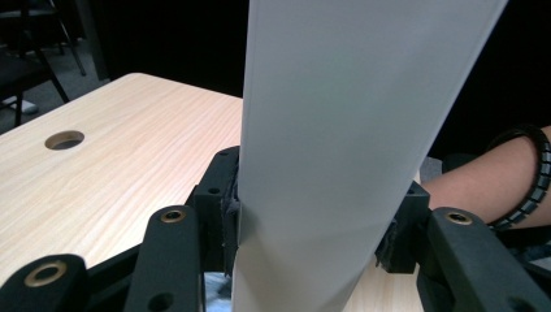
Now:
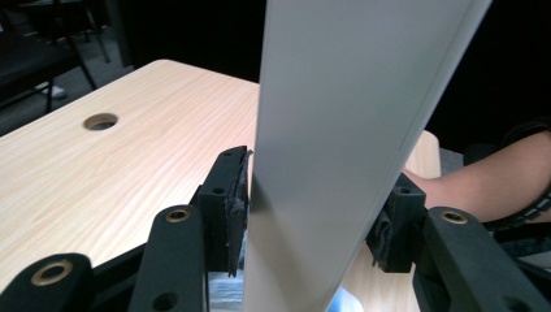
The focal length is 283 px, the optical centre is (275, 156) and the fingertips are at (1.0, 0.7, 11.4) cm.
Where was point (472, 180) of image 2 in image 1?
[456, 184]
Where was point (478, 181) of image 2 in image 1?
[462, 185]
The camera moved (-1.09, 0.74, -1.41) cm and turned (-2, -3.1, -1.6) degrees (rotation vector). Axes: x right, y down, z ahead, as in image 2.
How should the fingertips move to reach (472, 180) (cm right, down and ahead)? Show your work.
Match in image 1: (456, 184)
Lens distortion: small
With the camera's turn undone = (456, 184) rotated by (2, 3.1, 1.6) degrees = (477, 180)
Shift in x = 477 - 472 = 5 px, too small to triangulate
Depth by eye: about 28.4 cm
Right of the camera: about 20.0 cm
Down from the camera: about 2.4 cm
From the fingertips = (right, down, depth) - fingertips = (20.0, 2.4, 28.4) - (1.0, 0.7, 11.4) = (19.0, 1.7, 17.0) cm
Would closing now pinch that exact spot? no
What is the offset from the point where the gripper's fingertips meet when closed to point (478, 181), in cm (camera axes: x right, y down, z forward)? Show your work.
Match in image 1: (462, 185)
Lens distortion: small
With the camera's turn undone = (462, 185) rotated by (2, 3.1, 1.6) degrees = (483, 182)
Shift in x = 483 - 478 = 5 px, too small to triangulate
Depth by eye: about 28.2 cm
Right of the camera: about 20.5 cm
Down from the camera: about 2.5 cm
From the fingertips = (right, down, depth) - fingertips = (20.5, 2.5, 28.2) - (1.0, 0.7, 11.4) = (19.5, 1.8, 16.8) cm
Would closing now pinch that exact spot? no
